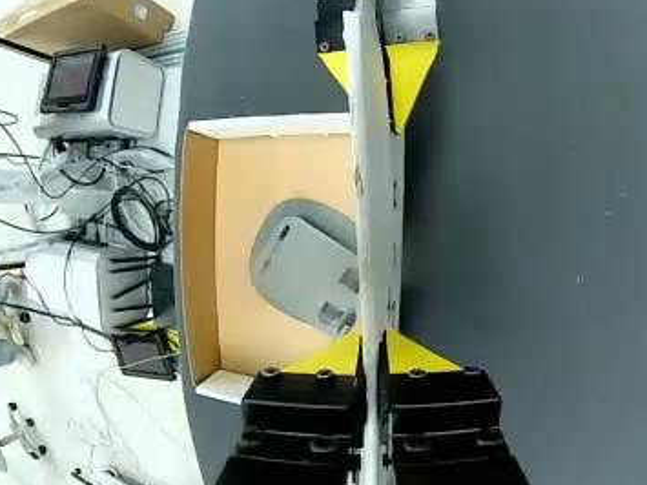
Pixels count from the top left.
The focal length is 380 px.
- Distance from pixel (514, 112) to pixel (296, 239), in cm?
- 17.3 centimeters
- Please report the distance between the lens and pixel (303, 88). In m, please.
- 0.264 meters
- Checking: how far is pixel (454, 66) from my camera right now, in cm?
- 23.4 centimeters
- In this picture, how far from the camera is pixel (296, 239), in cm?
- 26.1 centimeters
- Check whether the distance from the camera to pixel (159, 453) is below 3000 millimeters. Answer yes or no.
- yes
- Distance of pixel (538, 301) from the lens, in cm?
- 23.4 centimeters
